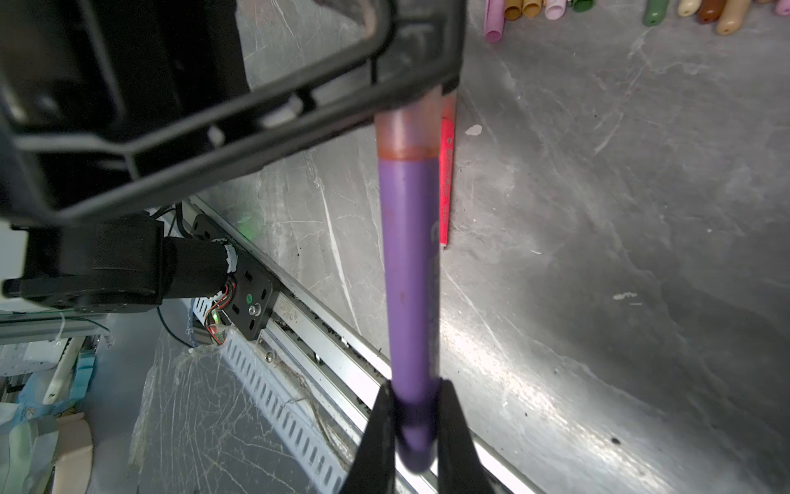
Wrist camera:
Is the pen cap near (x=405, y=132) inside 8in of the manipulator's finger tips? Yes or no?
yes
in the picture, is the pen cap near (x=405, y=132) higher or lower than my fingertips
higher
